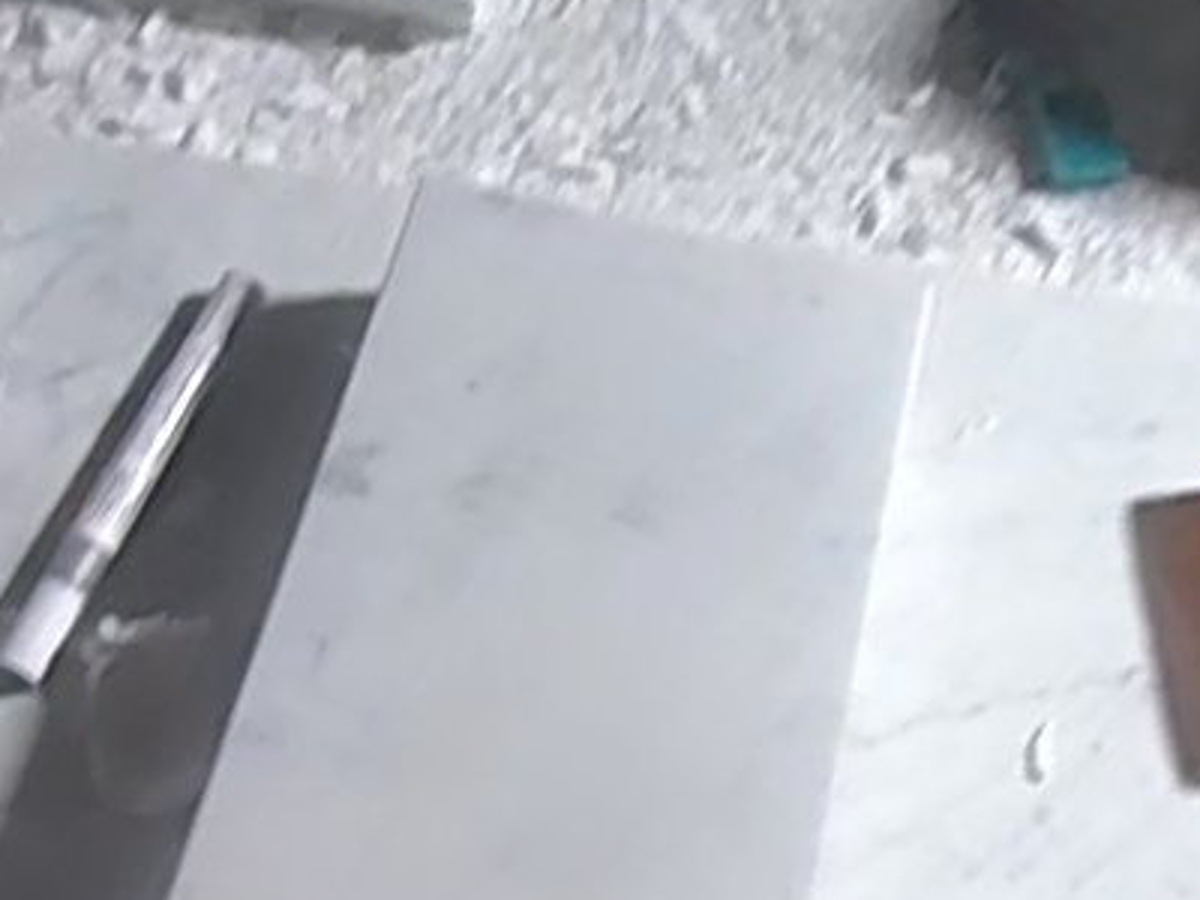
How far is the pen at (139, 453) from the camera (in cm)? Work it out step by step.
Opposite edges: (248, 274), (7, 680)
Physical span across the view ≈ 14.0 cm
Span in the image = √((248 - 7)² + (680 - 274)²) = 472 px
Focal length ≈ 1810 px
Distance from the camera = focal length · physical span / span in the image = 1810 · 14.0 / 472 = 53.7 cm
